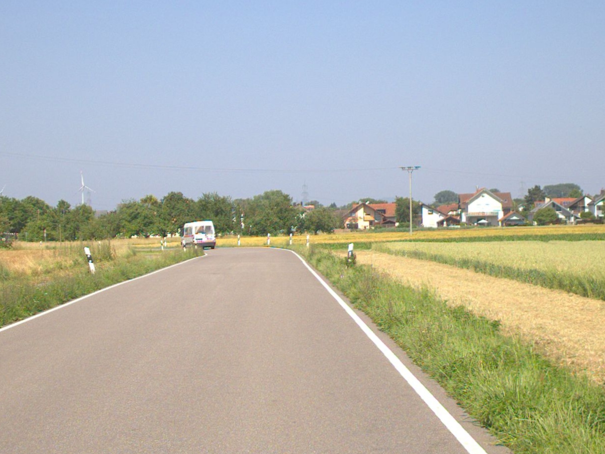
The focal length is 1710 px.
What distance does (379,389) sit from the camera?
15530 mm

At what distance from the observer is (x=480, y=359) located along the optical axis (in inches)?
632

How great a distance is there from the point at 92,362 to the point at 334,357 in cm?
268

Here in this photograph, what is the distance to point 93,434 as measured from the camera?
1216cm

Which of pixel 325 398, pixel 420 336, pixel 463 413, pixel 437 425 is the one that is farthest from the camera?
pixel 420 336

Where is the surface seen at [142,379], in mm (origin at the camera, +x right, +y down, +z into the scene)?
(-1535, 1452, 16381)

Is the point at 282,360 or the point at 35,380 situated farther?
the point at 282,360

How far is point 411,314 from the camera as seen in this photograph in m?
24.0

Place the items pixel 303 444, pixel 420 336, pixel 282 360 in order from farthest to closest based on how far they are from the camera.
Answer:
pixel 420 336 > pixel 282 360 > pixel 303 444

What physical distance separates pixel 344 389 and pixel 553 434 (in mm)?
4702

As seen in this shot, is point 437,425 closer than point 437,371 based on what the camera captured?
Yes

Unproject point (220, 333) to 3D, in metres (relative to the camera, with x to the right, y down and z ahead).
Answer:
(-1.11, 1.42, 23.01)

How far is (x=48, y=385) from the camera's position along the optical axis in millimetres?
16151

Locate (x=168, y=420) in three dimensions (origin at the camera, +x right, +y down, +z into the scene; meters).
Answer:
(-1.02, 1.46, 12.95)

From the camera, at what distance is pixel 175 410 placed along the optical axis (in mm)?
13736

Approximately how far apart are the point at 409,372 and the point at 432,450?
19.5 ft

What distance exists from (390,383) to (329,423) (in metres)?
3.31

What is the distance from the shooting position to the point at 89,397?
49.0 ft

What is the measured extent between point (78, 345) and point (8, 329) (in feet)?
15.6

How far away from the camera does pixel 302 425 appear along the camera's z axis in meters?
12.7

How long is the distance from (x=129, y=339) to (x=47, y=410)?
27.6 ft

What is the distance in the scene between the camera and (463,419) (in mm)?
13243
